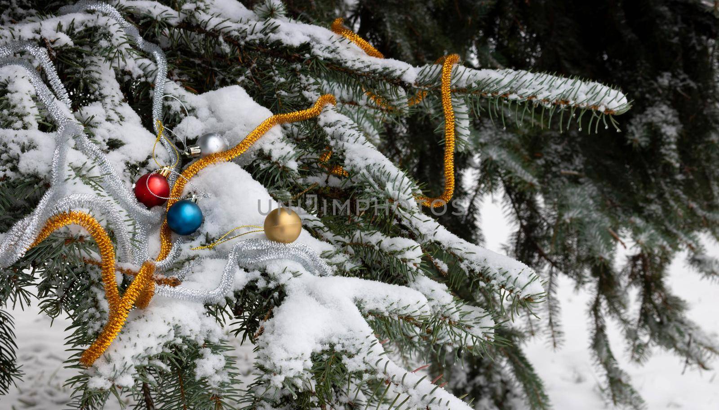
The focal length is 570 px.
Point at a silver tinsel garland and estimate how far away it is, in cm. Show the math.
Position in the image: (246, 259)
Edges: (156, 293), (311, 249)
Apparent size = √((311 − 156)² + (293 − 249)²) = 161 px
Physical size ≈ 19.1 cm
Depth = focal length × physical size / apparent size = 570 × 19.1 / 161 = 67.6 cm
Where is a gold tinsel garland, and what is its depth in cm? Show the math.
Position in the image: (147, 268)
Edges: (101, 274), (458, 58)
Apparent size = √((458 − 101)² + (274 − 58)²) = 417 px
Physical size ≈ 43.9 cm
Depth = focal length × physical size / apparent size = 570 × 43.9 / 417 = 60.0 cm
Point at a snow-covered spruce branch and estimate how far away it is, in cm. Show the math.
Position in the image: (419, 221)
Edges: (319, 122), (535, 298)
Apparent size = √((535 − 319)² + (298 − 122)²) = 279 px
Physical size ≈ 35.6 cm
Depth = focal length × physical size / apparent size = 570 × 35.6 / 279 = 72.7 cm
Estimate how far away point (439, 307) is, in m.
0.687
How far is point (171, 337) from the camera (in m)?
0.581
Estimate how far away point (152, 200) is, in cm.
71.9
